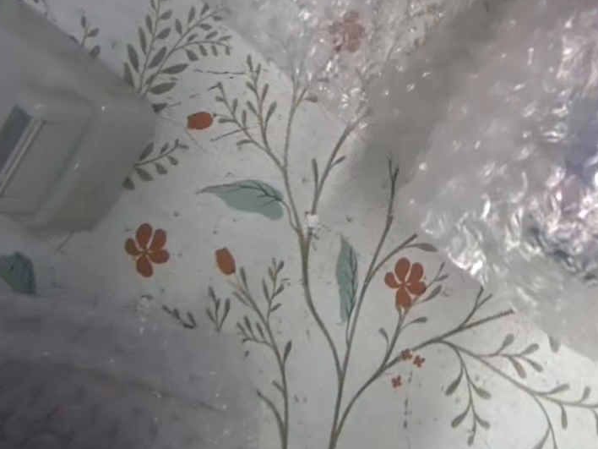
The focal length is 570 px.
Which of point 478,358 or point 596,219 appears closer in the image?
point 596,219

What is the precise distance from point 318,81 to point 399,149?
38mm

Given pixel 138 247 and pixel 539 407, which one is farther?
pixel 138 247

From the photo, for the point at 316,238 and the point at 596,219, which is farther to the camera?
the point at 316,238

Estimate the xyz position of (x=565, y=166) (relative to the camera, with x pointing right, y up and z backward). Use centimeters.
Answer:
(6.4, 1.3, -12.7)

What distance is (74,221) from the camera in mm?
233

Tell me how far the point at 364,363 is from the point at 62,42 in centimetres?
15.1

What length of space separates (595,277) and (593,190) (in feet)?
0.071

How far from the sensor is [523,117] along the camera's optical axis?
13.2 cm

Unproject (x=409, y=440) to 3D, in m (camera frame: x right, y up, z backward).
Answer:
(0.041, -0.073, -0.210)

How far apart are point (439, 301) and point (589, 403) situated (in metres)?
0.064

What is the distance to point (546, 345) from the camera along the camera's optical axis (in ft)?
0.629

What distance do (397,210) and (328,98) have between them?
0.046 m

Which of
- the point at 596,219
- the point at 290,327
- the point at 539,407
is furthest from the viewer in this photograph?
the point at 290,327

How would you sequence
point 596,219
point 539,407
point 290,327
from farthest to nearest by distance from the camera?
point 290,327, point 539,407, point 596,219

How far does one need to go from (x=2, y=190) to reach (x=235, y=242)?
0.068 meters

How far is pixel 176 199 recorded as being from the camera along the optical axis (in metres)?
0.233

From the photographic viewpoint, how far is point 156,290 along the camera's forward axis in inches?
9.35

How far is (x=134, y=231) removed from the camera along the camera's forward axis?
0.783 ft

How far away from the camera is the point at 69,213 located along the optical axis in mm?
228

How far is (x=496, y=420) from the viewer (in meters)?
0.199

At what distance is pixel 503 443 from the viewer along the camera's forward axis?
7.84 inches

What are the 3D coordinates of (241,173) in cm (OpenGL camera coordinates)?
(-1.8, 1.8, -22.4)
